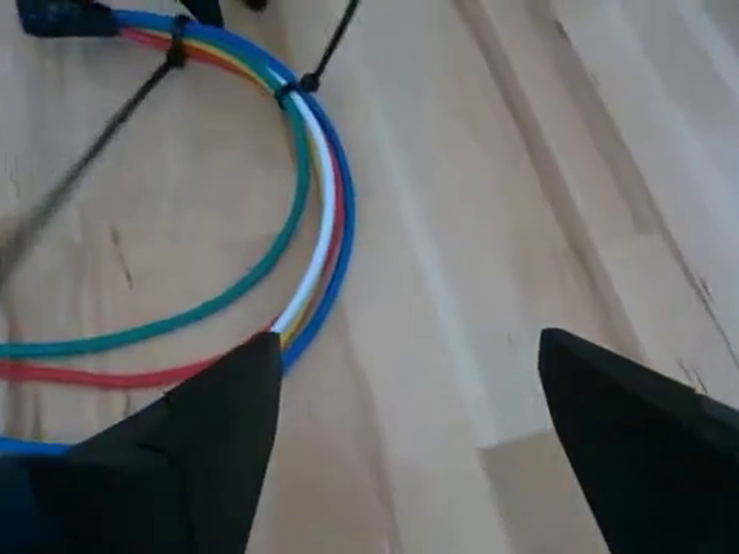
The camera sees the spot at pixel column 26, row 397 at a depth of 177 millimeters.
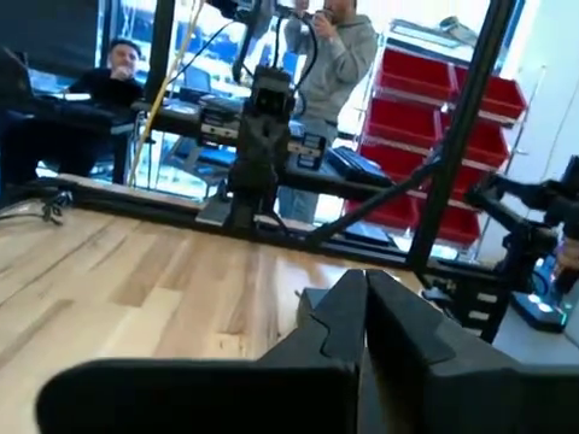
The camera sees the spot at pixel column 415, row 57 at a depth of 2913 millimeters.
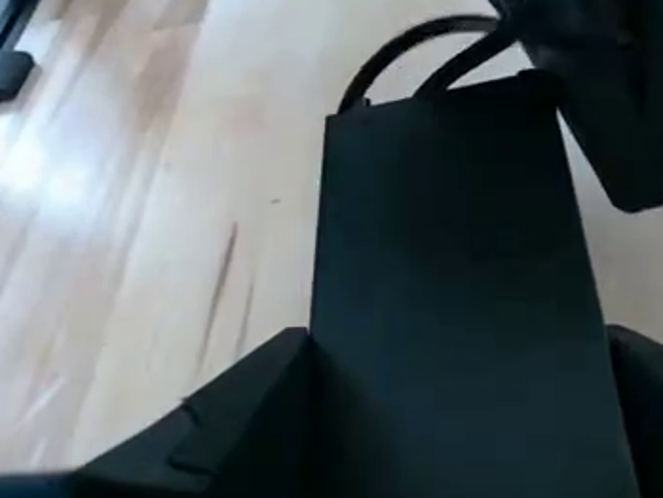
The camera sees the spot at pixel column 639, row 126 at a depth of 124 millimeters.
